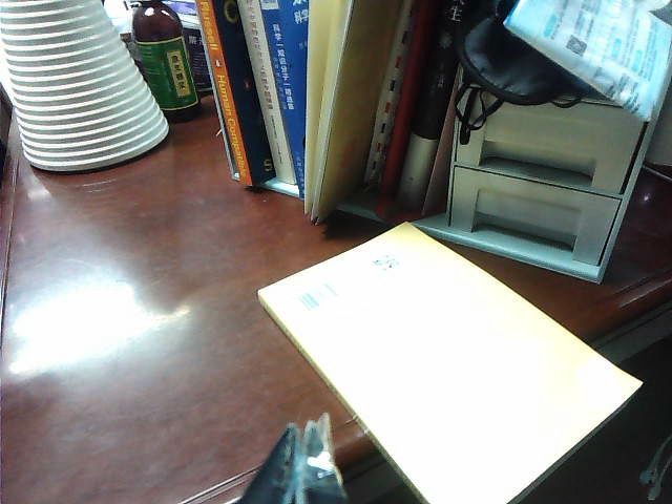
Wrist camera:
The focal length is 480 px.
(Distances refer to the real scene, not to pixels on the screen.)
Operator: Could you work out the distance between the point at column 46, row 242 and the point at column 260, row 268? Tell me briefly.
Robot: approx 0.203 m
Operator: If I drew a straight line from the point at column 417, row 173 to the point at column 368, row 379, how long would it be? Tell me briefly.
Robot: Somewhere around 0.186 m.
Operator: Next: the point at column 368, row 379 or the point at column 417, row 173, which is closer to the camera? Answer in a sentence.
Robot: The point at column 368, row 379 is closest.
Operator: What is the distance between the camera and the point at column 46, row 242? Tell me briefly.
Robot: 0.428 m or so.
Operator: Camera-to-point at column 491, row 461 range? Tell me briefly.
Robot: Around 0.241 m.
